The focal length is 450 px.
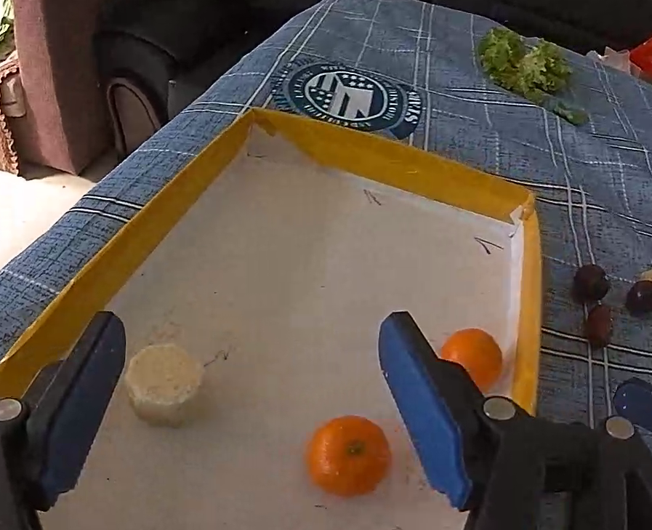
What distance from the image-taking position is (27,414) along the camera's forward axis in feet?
0.22

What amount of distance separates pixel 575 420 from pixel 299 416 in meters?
0.17

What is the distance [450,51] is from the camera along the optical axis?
532mm

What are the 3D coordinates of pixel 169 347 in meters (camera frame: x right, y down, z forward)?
(-0.070, 0.040, 0.195)

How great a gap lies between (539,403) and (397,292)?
0.373 ft

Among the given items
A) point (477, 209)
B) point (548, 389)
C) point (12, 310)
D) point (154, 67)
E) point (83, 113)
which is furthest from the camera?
point (83, 113)

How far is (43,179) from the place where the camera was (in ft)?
4.38

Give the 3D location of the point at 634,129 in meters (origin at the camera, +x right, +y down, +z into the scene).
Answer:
(0.428, -0.159, 0.481)

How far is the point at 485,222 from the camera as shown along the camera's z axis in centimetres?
32.1

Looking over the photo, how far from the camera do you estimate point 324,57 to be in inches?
18.54

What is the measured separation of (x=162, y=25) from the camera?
1.10 m

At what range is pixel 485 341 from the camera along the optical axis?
0.737 feet

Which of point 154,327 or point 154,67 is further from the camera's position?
point 154,67

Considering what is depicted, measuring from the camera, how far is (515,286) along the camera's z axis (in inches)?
10.98

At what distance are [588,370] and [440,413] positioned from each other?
22.9cm

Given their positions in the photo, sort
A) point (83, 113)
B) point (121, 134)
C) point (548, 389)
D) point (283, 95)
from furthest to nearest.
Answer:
point (121, 134) > point (83, 113) > point (283, 95) > point (548, 389)

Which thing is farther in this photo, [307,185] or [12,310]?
[307,185]

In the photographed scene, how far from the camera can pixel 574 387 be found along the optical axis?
9.54 inches

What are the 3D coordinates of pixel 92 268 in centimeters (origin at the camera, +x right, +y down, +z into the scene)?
(-11.9, 0.5, 20.8)

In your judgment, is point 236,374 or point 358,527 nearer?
point 358,527

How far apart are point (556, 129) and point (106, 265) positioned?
1.454 ft

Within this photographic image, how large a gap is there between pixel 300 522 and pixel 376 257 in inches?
6.65

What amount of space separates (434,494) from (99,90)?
145.4cm
